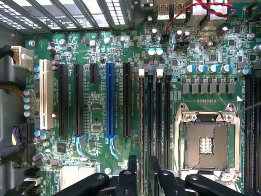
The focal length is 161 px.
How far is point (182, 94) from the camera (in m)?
0.195
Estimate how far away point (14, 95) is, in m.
0.199
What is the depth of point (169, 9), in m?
0.183
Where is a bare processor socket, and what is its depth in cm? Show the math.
Location: (205, 143)
Opposite edges: (174, 146), (239, 146)
Span in pixels = 239 − 174 = 65 px
Actual span ≈ 7.7 cm
Distance = focal length × actual span / span in pixels = 161 × 7.7 / 65 = 19.1 cm
